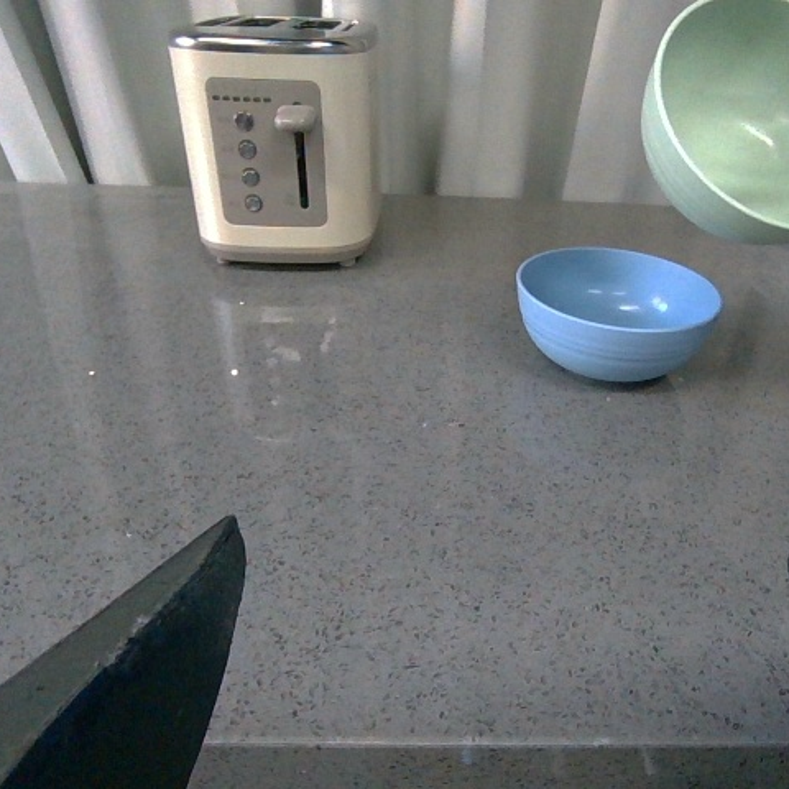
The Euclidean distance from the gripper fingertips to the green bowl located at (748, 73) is 39.6 cm.
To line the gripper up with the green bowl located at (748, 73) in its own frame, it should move 16.9 cm to the right and 4.7 cm up.
